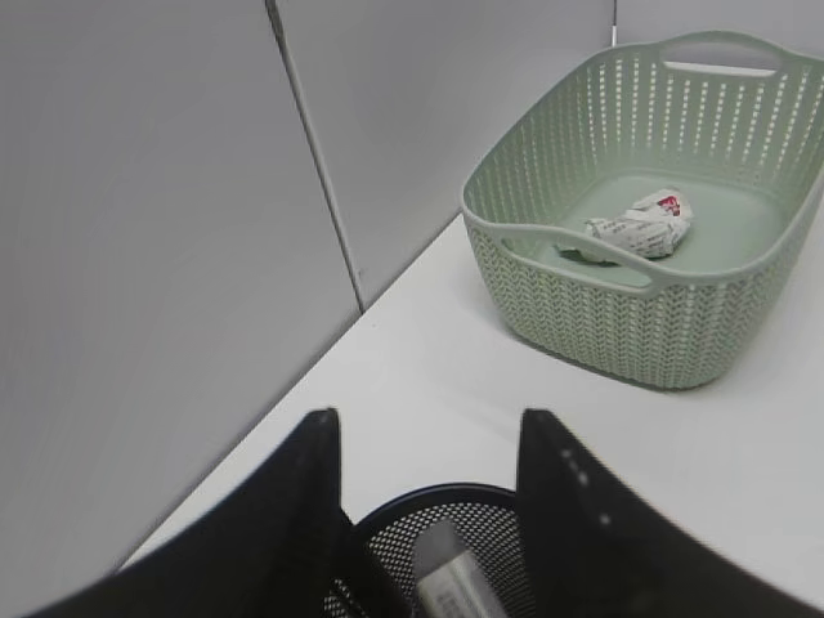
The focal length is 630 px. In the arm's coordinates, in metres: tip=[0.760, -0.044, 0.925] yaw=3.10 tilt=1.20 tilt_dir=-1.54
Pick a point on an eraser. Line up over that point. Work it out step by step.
Eraser: at (452, 587)
Spot straight below the gripper: below the picture
Error right in the picture ≈ -0.006 m
Error up in the picture ≈ 0.013 m
Picture right, in the arm's axes = (cos(yaw), sin(yaw)) = (cos(3.10), sin(3.10)) = (-0.999, 0.042)
Picture up, in the arm's axes = (-sin(yaw), cos(yaw)) = (-0.042, -0.999)
Move = error right * picture right + error up * picture up = -0.006 * (-0.999, 0.042) + 0.013 * (-0.042, -0.999) = (0.005, -0.013) m
New position = tip + move = (0.760, -0.044) + (0.005, -0.013) = (0.765, -0.057) m
Distance to move = sqrt(0.005^2 + (-0.013)^2) = 0.014 m
Lined up to begin with (within 0.02 m)? 0.014 < 0.02, so yes
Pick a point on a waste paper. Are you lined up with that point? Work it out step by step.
Waste paper: at (635, 231)
Spot straight below the gripper: below the picture
Error right in the picture ≈ 0.108 m
Error up in the picture ≈ 0.250 m
Picture right, in the arm's axes = (cos(yaw), sin(yaw)) = (cos(3.10), sin(3.10)) = (-0.999, 0.042)
Picture up, in the arm's axes = (-sin(yaw), cos(yaw)) = (-0.042, -0.999)
Move = error right * picture right + error up * picture up = 0.108 * (-0.999, 0.042) + 0.250 * (-0.042, -0.999) = (-0.118, -0.245) m
New position = tip + move = (0.760, -0.044) + (-0.118, -0.245) = (0.642, -0.289) m
Distance to move = sqrt((-0.118)^2 + (-0.245)^2) = 0.272 m
Lined up (within 0.02 m)? 0.272 >= 0.02, so no
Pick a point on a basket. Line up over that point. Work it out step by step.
Basket: at (605, 330)
Spot straight below the gripper: below the picture
Error right in the picture ≈ 0.068 m
Error up in the picture ≈ 0.146 m
Picture right, in the arm's axes = (cos(yaw), sin(yaw)) = (cos(3.10), sin(3.10)) = (-0.999, 0.042)
Picture up, in the arm's axes = (-sin(yaw), cos(yaw)) = (-0.042, -0.999)
Move = error right * picture right + error up * picture up = 0.068 * (-0.999, 0.042) + 0.146 * (-0.042, -0.999) = (-0.074, -0.143) m
New position = tip + move = (0.760, -0.044) + (-0.074, -0.143) = (0.686, -0.187) m
Distance to move = sqrt((-0.074)^2 + (-0.143)^2) = 0.161 m
Lined up to begin with (within 0.02 m)? 0.161 >= 0.02, so no
